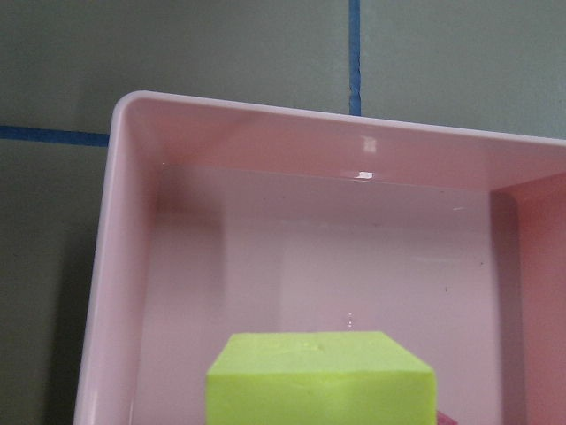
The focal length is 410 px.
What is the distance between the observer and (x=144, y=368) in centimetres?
28.9

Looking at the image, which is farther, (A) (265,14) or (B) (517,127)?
(B) (517,127)

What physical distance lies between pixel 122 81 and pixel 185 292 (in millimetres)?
170

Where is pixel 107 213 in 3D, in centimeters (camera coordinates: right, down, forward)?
(-8.8, -0.1, 20.5)

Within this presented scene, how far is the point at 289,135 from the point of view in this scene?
10.11 inches

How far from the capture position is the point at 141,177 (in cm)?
26.4

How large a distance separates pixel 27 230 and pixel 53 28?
15.7 cm

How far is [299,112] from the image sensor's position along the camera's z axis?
0.756 ft

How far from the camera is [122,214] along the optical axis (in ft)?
0.747

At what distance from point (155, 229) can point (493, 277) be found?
27.8cm

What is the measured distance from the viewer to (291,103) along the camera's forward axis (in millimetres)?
341

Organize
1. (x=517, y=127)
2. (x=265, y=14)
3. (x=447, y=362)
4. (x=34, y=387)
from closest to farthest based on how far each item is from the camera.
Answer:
(x=34, y=387), (x=447, y=362), (x=265, y=14), (x=517, y=127)

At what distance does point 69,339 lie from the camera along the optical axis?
28.5 cm

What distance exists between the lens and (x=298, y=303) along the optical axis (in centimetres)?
31.4

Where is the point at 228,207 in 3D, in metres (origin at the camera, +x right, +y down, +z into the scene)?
(-0.042, -0.006, 0.316)

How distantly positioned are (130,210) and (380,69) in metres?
0.246

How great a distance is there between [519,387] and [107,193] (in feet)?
1.133

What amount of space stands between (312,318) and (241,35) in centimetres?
23.7

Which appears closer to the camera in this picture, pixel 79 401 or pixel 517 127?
pixel 79 401

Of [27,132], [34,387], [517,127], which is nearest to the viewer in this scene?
[34,387]

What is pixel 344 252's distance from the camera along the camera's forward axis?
32.7cm

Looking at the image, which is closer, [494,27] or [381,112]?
[381,112]

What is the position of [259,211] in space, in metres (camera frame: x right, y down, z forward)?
(-0.019, -0.003, 0.320)
